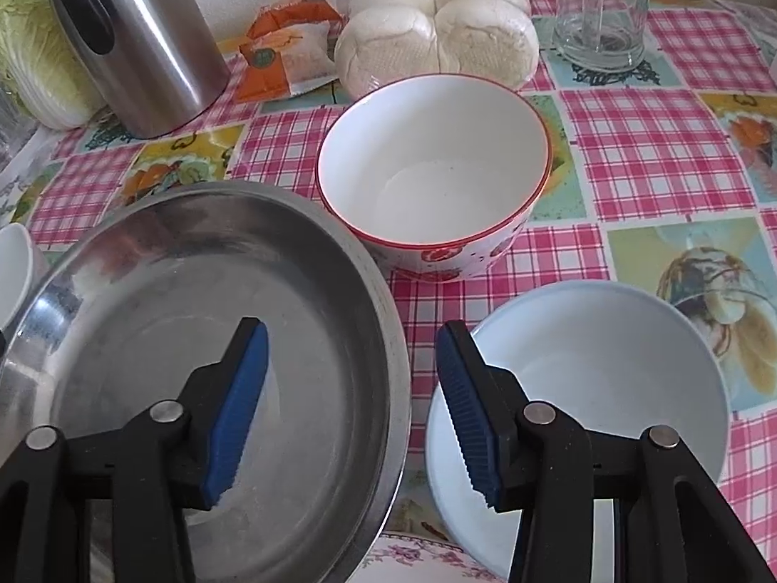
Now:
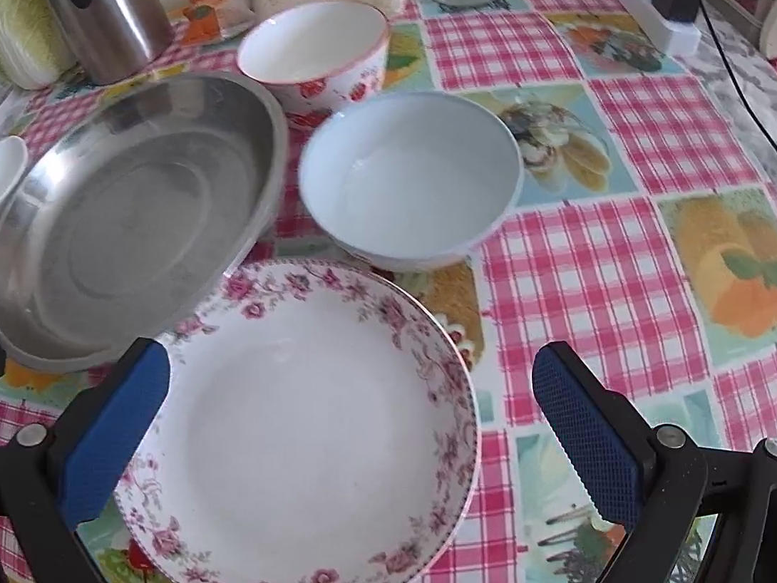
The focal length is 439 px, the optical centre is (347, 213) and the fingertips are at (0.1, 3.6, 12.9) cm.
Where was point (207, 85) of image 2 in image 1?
[269, 208]
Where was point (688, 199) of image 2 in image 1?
out of view
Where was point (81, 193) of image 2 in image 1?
[103, 333]
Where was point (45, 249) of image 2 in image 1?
[58, 412]
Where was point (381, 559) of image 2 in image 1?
out of view
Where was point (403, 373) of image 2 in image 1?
out of view
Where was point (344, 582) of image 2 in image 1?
out of view
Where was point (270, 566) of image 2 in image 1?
out of view
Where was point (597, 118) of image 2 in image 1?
[772, 274]
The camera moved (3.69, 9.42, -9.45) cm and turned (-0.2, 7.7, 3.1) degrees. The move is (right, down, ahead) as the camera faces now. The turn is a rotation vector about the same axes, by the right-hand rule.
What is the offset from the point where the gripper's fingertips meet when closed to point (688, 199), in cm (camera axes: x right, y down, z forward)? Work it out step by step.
Same point in image 1: out of view, so can't triangulate
Depth ≈ 23.1 cm
Right of the camera ≈ 23.2 cm
Down from the camera ≈ -0.9 cm
From the fingertips = (right, down, depth) − fingertips = (23.2, -0.9, 23.1) − (0.1, 3.6, 12.9) = (23.1, -4.5, 10.2) cm
Between the fingers? no
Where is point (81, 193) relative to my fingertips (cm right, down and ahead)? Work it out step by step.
Same point in image 1: (103, 333)
Lens distortion: too large to triangulate
Depth ≈ 29.3 cm
Right of the camera ≈ -20.4 cm
Down from the camera ≈ -1.5 cm
From the fingertips = (right, down, depth) − fingertips = (-20.4, -1.5, 29.3) − (0.1, 3.6, 12.9) = (-20.5, -5.1, 16.4) cm
Between the fingers? no
